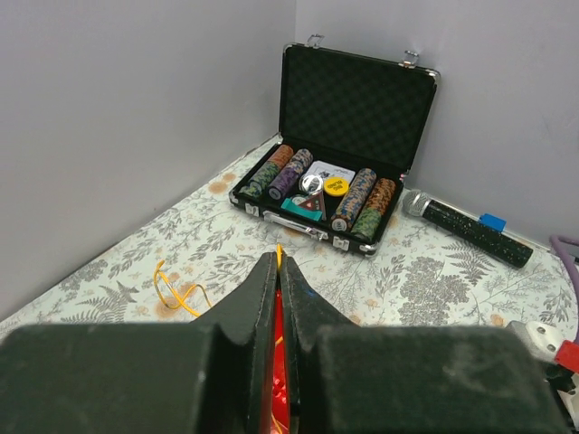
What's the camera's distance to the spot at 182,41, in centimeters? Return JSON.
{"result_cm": 58.0}
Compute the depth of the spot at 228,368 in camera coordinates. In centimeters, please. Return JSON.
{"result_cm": 3.9}
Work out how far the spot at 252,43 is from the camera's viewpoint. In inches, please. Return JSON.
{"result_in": 28.0}
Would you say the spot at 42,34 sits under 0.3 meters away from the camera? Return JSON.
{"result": false}
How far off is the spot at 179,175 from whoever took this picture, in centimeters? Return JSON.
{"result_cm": 71.2}
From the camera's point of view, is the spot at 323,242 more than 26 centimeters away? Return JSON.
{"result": true}
